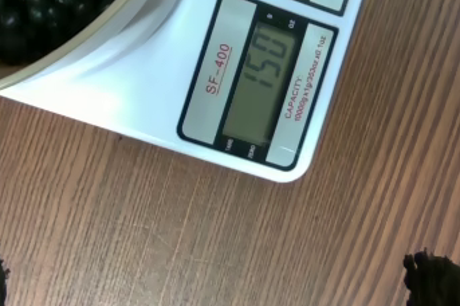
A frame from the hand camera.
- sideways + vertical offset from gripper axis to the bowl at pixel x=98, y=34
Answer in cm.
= left: 3.0; up: 4.3
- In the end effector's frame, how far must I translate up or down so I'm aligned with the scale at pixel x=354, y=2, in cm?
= up: 3.5
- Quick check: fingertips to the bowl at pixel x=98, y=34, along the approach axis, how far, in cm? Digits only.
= 4.0
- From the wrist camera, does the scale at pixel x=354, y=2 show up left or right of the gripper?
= right
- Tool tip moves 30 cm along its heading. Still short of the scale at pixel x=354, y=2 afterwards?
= No
